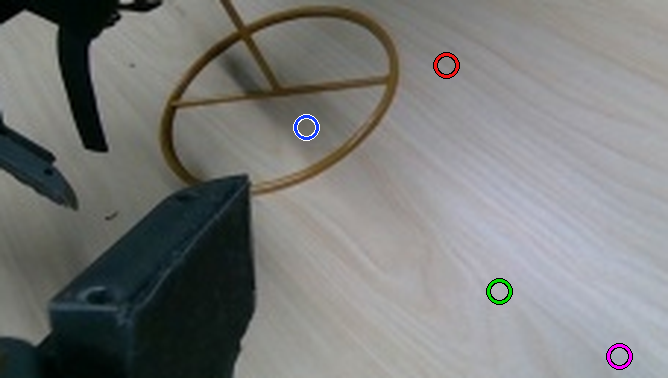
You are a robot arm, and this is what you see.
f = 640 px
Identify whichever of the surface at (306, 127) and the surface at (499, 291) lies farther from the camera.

surface at (306, 127)

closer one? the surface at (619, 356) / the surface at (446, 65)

surface at (619, 356)

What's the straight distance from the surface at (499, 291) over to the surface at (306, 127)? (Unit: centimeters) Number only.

16.3

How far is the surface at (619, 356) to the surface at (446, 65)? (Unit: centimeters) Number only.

20.0

